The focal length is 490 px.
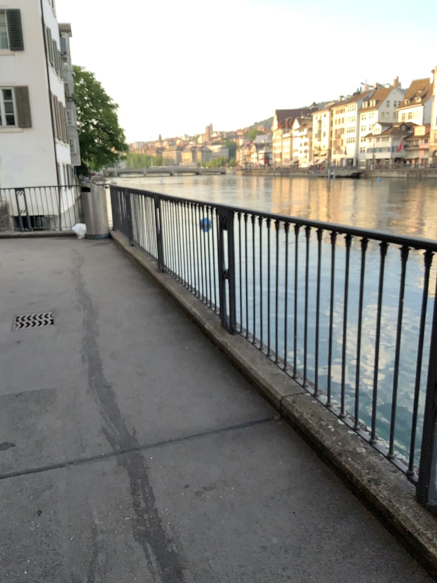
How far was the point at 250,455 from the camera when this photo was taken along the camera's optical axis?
2.46 meters

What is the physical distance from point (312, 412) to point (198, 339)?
1.73 m

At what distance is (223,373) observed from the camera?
3.46 metres

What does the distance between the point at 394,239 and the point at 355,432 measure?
0.99 m

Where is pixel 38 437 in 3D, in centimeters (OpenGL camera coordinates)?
(-99, -81, -269)

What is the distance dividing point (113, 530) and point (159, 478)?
1.20 ft

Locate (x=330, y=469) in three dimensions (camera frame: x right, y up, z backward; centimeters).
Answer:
(52, -85, -232)

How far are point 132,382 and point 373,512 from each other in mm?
1817

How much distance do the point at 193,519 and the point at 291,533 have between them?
0.40 metres

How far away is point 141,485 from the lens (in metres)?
2.26

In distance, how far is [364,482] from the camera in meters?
2.05

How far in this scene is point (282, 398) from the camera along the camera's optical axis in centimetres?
279

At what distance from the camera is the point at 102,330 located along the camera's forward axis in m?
4.49

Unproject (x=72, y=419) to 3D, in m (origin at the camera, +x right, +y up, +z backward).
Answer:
(-0.86, -0.76, -2.87)

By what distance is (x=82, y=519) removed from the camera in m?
2.05

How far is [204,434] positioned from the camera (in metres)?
2.66

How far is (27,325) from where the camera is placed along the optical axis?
4.72 m
